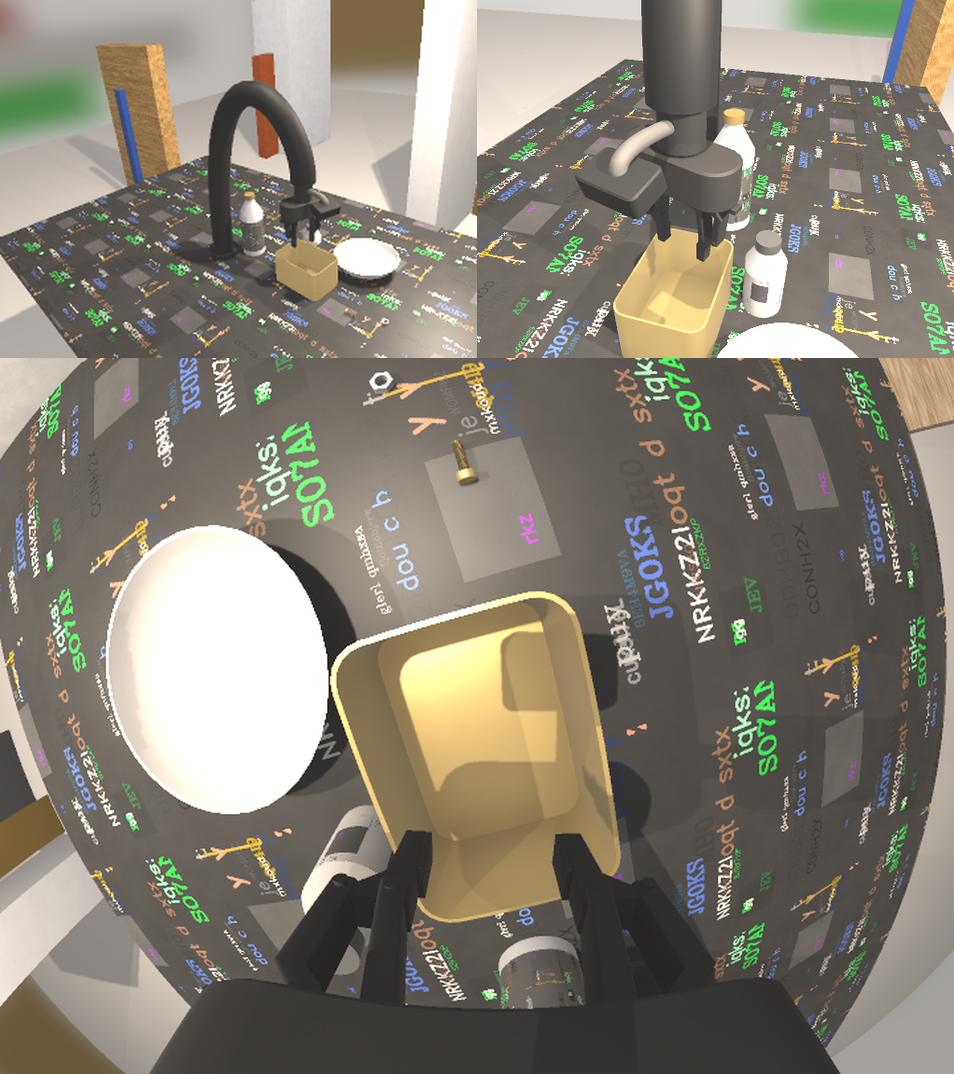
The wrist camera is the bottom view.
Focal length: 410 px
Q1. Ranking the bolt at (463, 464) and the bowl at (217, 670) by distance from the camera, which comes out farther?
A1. The bowl.

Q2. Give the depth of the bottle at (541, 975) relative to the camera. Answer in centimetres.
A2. 25.2 cm.

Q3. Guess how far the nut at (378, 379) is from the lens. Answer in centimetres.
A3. 18.6 cm.

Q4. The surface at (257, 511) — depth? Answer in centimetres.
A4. 20.8 cm.

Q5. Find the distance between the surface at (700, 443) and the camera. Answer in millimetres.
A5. 199 mm.

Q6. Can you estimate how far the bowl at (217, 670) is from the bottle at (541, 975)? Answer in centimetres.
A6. 30.8 cm.

